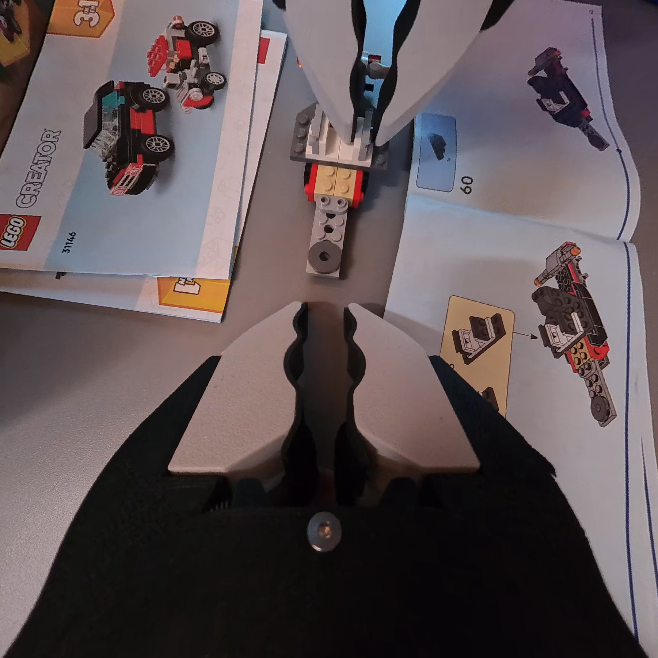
<question>I want the one farther from the camera, the grey table located at 71,414 or the closed instruction booklets located at 128,130. Answer in a sentence.</question>
<answer>The closed instruction booklets are deeper.</answer>
<question>200 millimeters — is the lego model located at 335,179 closer than that to the camera? Write 1 for yes and 0 for no.</question>
<answer>1</answer>
<question>How far are the spot at pixel 23,538 and the lego model located at 335,179 from each other? (Unit: mm) Tell me briefly.</question>
<answer>Estimated: 202 millimeters.</answer>
<question>Quick one: depth of the open instruction booklet located at 527,243? (Unit: mm) Tell me briefly.</question>
<answer>About 159 millimeters.</answer>
